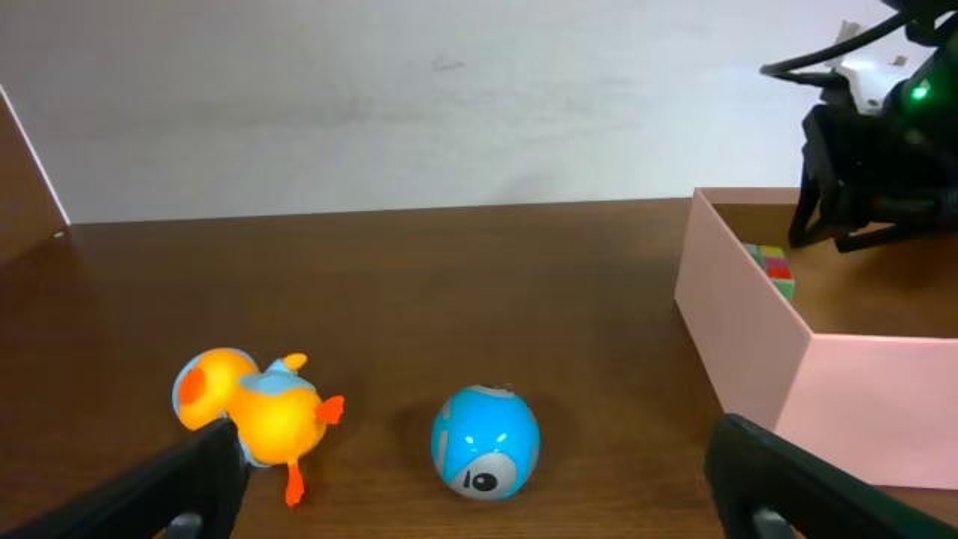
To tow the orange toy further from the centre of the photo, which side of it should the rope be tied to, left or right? left
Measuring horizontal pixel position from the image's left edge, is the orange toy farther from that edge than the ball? no
